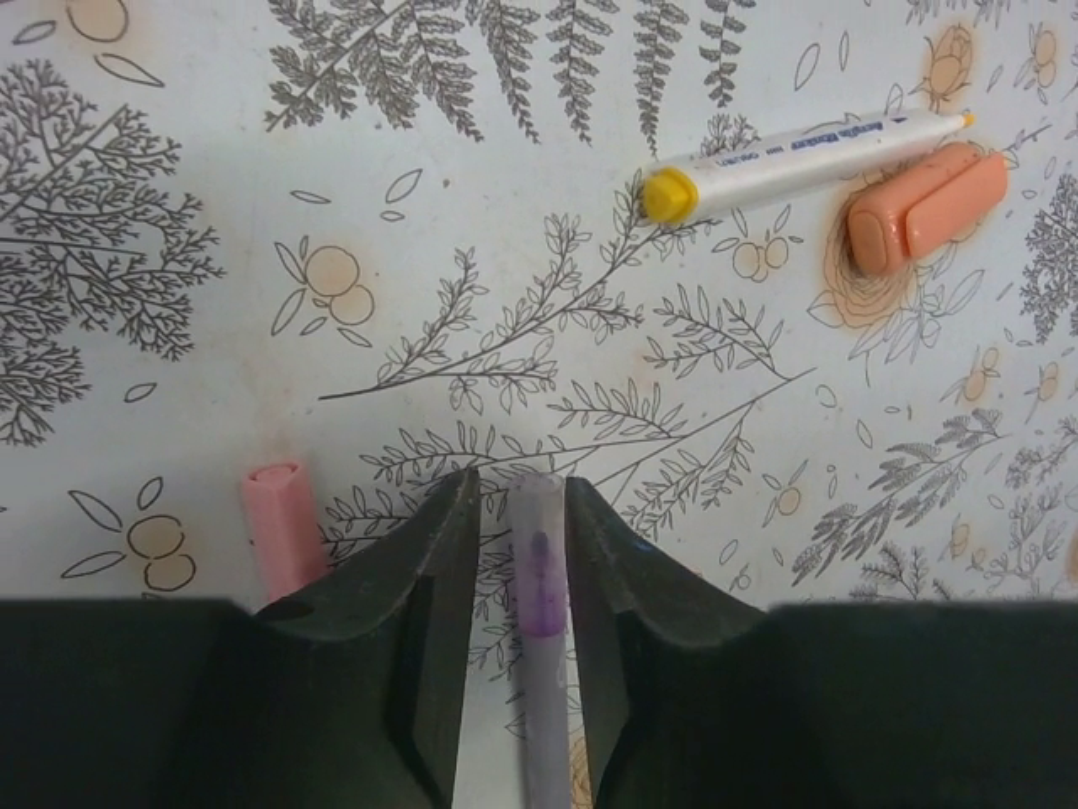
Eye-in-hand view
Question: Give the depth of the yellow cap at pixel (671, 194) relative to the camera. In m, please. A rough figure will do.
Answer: Roughly 0.15 metres.

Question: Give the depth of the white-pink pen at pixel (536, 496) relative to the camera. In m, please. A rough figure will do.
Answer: Roughly 0.16 metres.

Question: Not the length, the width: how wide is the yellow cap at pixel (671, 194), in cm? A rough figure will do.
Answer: Roughly 1 centimetre.

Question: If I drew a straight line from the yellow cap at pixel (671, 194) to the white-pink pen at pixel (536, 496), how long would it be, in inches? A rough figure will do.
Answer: Roughly 3 inches.

